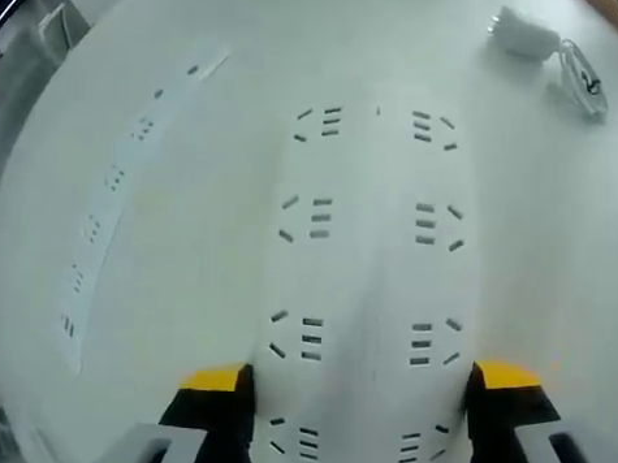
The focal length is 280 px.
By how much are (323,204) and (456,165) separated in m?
0.06

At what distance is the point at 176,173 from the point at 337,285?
0.12 m

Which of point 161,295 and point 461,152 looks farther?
point 161,295

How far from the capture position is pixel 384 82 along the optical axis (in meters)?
0.15

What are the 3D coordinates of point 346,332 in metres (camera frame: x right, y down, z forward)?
(0.012, 0.035, 0.090)

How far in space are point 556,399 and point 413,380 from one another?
0.11 m

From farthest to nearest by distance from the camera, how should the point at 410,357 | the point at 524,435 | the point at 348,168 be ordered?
the point at 348,168, the point at 410,357, the point at 524,435

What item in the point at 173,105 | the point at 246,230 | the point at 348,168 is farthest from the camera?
the point at 173,105

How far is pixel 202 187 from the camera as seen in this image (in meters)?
0.15

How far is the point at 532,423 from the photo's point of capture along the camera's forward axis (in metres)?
0.04

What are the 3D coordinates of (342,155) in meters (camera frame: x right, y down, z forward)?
(0.013, -0.031, 0.108)

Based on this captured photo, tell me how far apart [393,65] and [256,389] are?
0.19m

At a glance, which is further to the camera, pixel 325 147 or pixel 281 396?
pixel 325 147

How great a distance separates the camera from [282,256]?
106 millimetres

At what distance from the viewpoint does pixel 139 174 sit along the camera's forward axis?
16.3cm

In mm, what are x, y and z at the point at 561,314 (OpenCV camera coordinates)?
(134, 45, 97)

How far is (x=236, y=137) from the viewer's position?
0.15 meters

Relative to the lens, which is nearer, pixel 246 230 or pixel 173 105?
pixel 246 230

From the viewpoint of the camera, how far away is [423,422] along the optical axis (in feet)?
0.25

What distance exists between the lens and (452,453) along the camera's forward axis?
0.07 meters

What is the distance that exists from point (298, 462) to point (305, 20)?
279mm

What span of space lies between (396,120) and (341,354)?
0.308 feet

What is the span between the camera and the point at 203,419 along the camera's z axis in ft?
0.22
